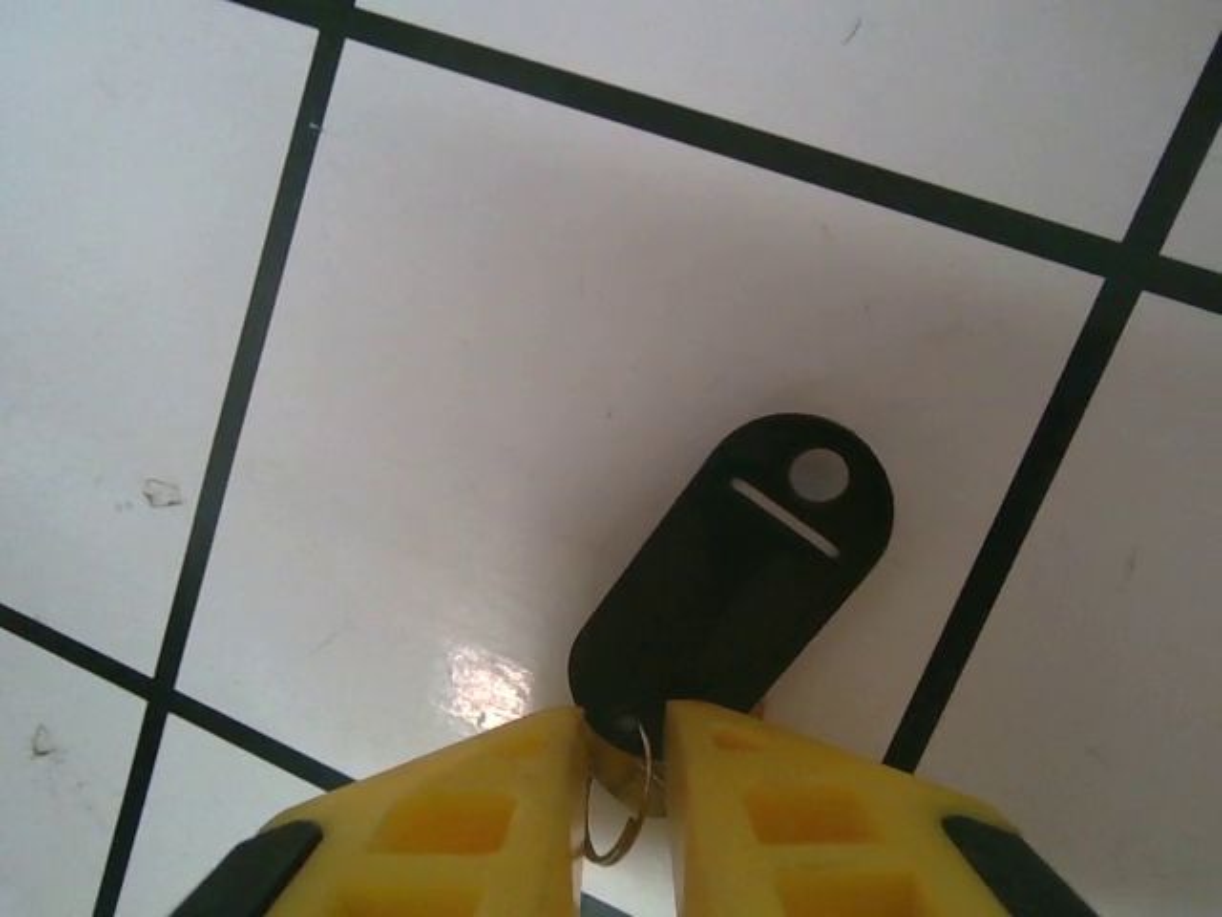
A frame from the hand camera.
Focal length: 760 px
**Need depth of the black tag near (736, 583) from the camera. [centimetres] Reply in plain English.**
The black tag near (736, 583) is at a depth of 9.1cm.

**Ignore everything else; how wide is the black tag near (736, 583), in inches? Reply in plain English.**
The black tag near (736, 583) is approximately 0.9in in width.

